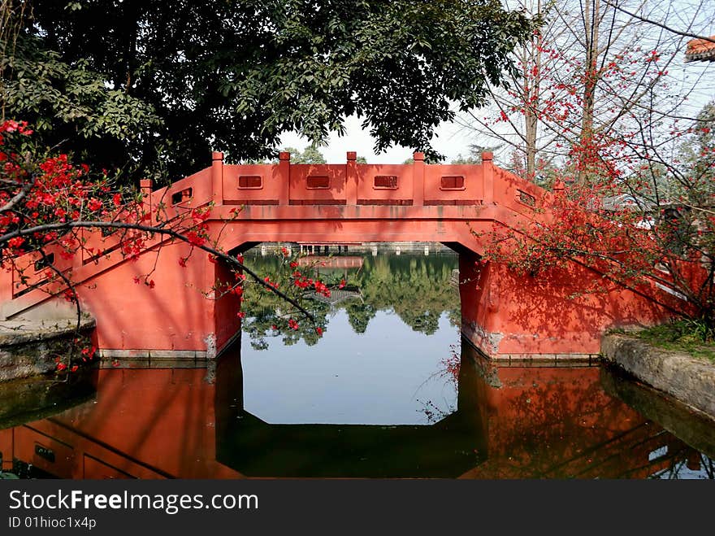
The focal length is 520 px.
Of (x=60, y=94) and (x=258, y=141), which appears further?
(x=258, y=141)

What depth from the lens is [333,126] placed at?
350 inches

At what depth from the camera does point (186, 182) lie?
28.1 ft

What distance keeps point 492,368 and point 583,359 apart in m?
1.61

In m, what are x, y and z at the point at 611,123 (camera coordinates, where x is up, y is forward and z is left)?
(1.93, 6.96, -3.39)

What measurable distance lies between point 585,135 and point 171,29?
27.3 ft

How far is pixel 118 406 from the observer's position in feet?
22.3

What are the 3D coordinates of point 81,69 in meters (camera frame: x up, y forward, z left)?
(3.51, 9.23, 4.89)

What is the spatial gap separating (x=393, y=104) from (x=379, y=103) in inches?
12.7

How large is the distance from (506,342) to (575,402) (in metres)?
1.89

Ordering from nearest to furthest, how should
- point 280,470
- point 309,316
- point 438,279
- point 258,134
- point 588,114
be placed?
1. point 309,316
2. point 280,470
3. point 588,114
4. point 258,134
5. point 438,279

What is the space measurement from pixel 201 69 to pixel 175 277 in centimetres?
398

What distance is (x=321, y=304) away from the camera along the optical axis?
16.6 m

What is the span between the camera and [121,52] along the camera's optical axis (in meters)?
10.3

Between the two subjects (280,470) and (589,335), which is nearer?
(280,470)

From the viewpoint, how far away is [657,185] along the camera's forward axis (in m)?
7.96

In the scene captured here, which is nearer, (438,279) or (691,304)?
(691,304)

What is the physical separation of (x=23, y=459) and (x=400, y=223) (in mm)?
5928

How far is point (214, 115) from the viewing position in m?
11.5

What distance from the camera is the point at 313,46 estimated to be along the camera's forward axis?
8.79 meters

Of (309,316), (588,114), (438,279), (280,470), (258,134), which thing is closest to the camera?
(309,316)

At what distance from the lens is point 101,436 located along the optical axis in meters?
5.84

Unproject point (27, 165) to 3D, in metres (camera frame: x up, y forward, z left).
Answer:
(0.58, 2.93, 1.86)
